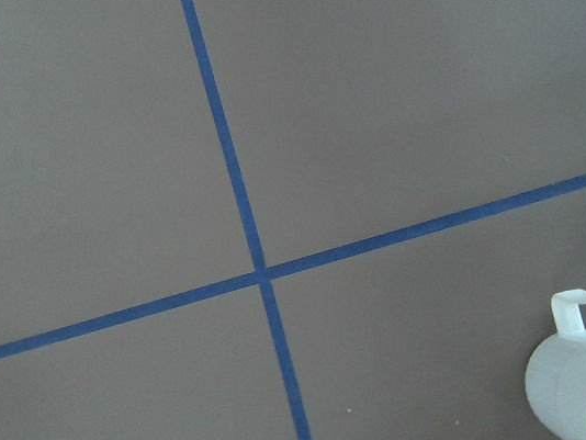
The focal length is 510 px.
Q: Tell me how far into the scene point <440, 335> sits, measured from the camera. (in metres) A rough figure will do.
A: 0.36 m
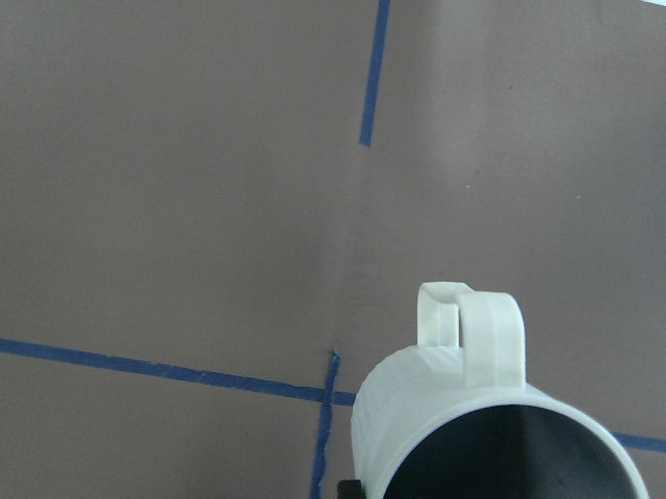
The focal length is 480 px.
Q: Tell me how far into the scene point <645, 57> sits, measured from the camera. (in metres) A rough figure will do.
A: 0.44 m
